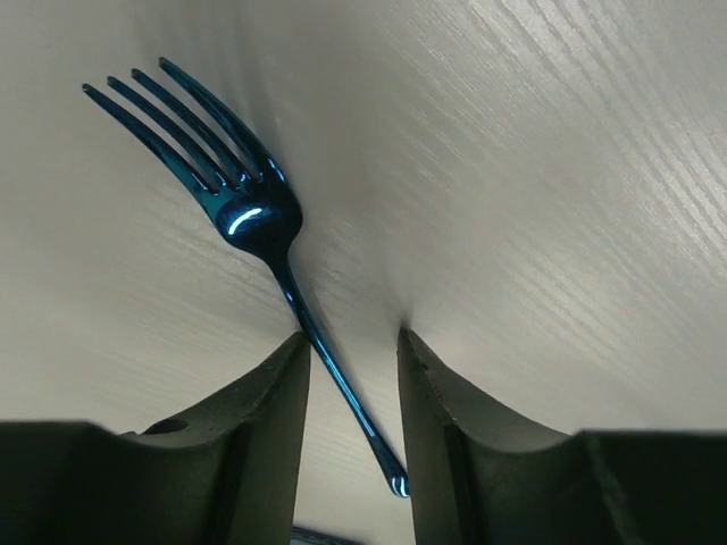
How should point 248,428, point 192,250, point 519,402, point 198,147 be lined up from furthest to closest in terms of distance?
point 519,402
point 192,250
point 198,147
point 248,428

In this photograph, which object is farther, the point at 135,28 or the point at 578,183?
the point at 578,183

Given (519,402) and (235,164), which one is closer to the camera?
(235,164)

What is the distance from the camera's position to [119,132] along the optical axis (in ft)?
0.336

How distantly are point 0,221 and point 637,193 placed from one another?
16.9 centimetres

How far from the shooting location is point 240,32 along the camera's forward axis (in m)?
0.090

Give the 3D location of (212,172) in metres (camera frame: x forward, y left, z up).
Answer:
(0.106, 0.036, 0.025)

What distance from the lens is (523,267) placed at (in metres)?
0.131

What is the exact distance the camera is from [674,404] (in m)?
0.182

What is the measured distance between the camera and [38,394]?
0.165m

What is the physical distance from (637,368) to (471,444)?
13.6 centimetres

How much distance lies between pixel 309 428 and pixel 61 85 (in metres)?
0.145

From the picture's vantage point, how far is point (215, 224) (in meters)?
0.115

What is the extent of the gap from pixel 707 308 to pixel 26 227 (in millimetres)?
207

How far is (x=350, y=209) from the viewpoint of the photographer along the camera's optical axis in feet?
0.385

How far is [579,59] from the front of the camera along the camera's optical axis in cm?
9.4

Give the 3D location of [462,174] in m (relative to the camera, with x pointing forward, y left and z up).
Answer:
(0.111, -0.025, 0.026)

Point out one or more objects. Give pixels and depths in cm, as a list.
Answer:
- fork (245, 209): 11.2 cm
